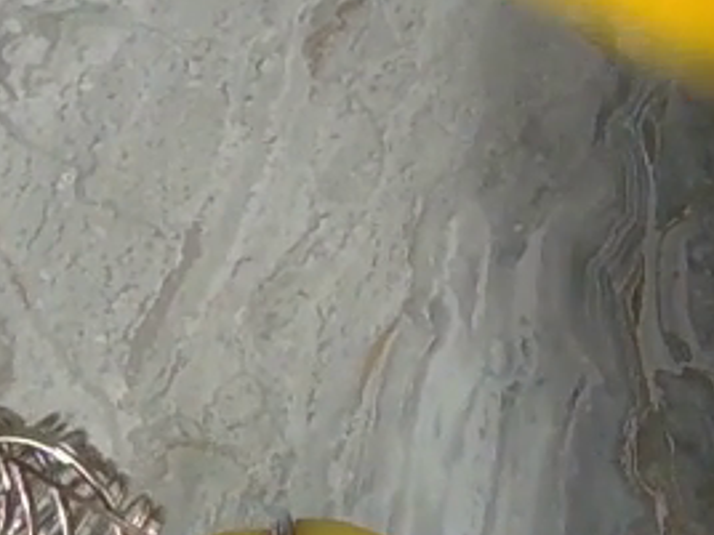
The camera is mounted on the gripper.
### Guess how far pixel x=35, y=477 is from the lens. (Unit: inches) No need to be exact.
The depth is 10 in.

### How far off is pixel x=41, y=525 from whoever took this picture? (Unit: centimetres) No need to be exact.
Looks like 24 cm.

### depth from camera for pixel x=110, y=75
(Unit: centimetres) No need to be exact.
Pixel x=110, y=75 sits about 28 cm away.

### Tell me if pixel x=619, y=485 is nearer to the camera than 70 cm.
yes

